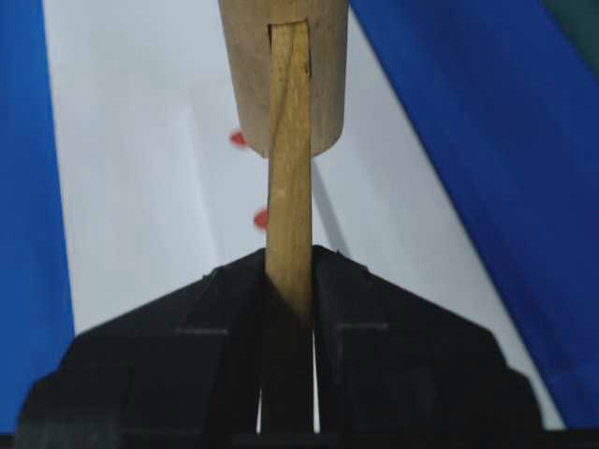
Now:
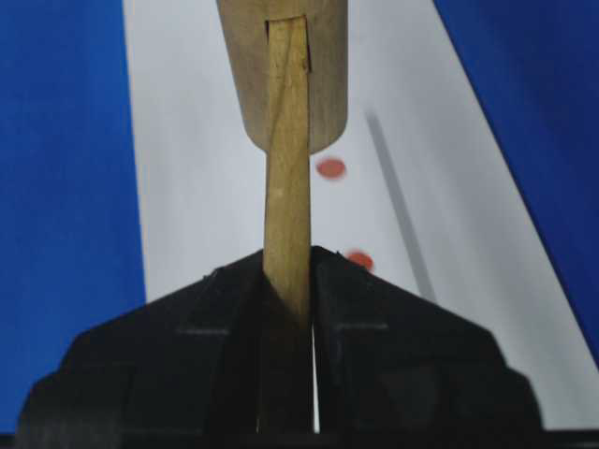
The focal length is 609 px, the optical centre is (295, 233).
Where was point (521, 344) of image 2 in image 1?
[429, 285]
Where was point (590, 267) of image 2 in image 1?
[492, 214]
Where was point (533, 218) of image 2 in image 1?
[439, 173]
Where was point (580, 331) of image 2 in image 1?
[483, 269]
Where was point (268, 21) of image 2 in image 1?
moved
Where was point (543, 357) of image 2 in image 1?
[450, 295]
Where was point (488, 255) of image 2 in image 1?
[397, 209]
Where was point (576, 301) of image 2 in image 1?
[480, 245]
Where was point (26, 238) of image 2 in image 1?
out of view
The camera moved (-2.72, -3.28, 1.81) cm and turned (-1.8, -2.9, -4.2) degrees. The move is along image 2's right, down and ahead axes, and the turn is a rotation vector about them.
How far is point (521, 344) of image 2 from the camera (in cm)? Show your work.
Match in image 1: (429, 285)
Lens distortion: small
Without the rotation = (429, 285) rotated by (1.8, 2.9, 4.2) degrees = (458, 277)
Shift in y = 277 - 344 = -67 px
Pixels from centre = 277 - 233 = 44 px
Depth = (focal length * move down - pixels from centre * move ahead) / shift = (609 * (-3.28) - 44 * 1.81) / (-67) = (-1997.52 - 79.64) / (-67) = -2077.16 / (-67) = 31.0 cm
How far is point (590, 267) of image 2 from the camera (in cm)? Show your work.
Match in image 1: (492, 214)
Lens distortion: small
Without the rotation = (492, 214) rotated by (1.8, 2.9, 4.2) degrees = (528, 210)
Shift in x = 528 - 590 = -62 px
Pixels from centre = 528 - 295 = 233 px
Depth = (focal length * move right - pixels from centre * move ahead) / shift = (609 * (-2.72) - 233 * 1.81) / (-62) = (-1656.48 - 421.73) / (-62) = -2078.21 / (-62) = 33.5 cm
